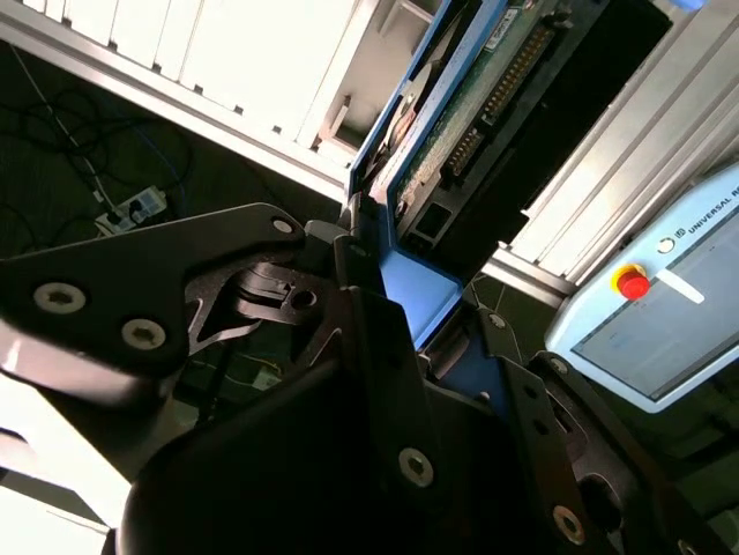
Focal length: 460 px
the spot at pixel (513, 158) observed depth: 11cm
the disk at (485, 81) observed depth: 12cm
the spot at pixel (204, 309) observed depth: 9cm
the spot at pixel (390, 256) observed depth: 13cm
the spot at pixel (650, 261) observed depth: 48cm
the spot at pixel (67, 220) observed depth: 140cm
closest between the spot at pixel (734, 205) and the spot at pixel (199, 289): the spot at pixel (199, 289)
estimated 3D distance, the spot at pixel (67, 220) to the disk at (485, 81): 161cm
